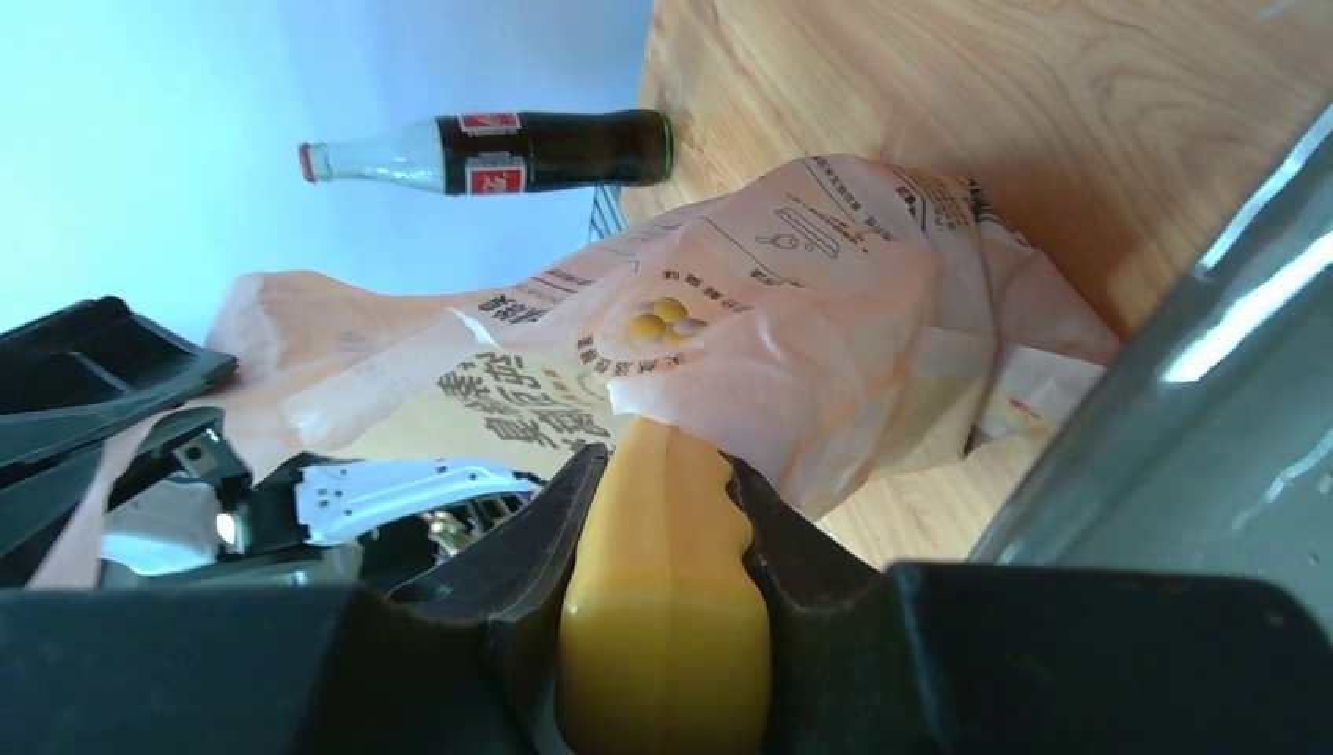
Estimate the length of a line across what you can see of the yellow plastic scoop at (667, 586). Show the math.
Real size ≈ 2.1 cm
Opposite edges: (569, 586), (755, 586)
Size in the image = 755 − 569 = 186 px
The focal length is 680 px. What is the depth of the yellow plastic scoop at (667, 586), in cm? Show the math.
Depth = focal length × real size ÷ size in the image = 680 × 2.1 ÷ 186 = 7.7 cm
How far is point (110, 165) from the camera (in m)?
0.577
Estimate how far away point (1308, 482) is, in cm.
18.1
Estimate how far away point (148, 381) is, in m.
0.229
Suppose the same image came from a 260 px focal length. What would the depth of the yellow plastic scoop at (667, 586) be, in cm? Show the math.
Depth = focal length × real size ÷ size in the image = 260 × 2.1 ÷ 186 = 2.9 cm
